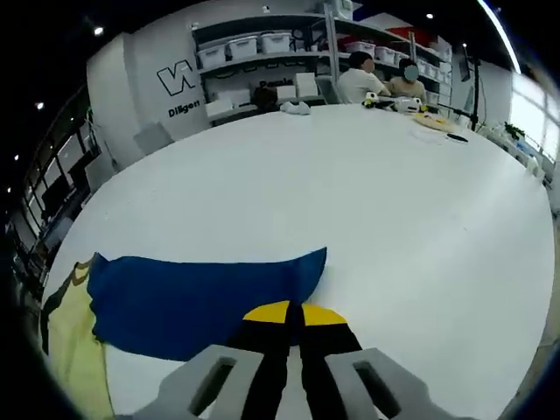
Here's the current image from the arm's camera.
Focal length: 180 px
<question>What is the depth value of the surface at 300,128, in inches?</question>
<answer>20.7 in</answer>
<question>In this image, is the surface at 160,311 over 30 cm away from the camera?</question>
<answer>No</answer>
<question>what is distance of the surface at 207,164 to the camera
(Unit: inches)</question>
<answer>16.0 in</answer>
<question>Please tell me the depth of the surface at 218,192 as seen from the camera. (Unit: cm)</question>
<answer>29.8 cm</answer>
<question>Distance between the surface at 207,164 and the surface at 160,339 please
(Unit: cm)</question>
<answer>39.3 cm</answer>
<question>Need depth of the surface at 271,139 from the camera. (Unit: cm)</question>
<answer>46.9 cm</answer>
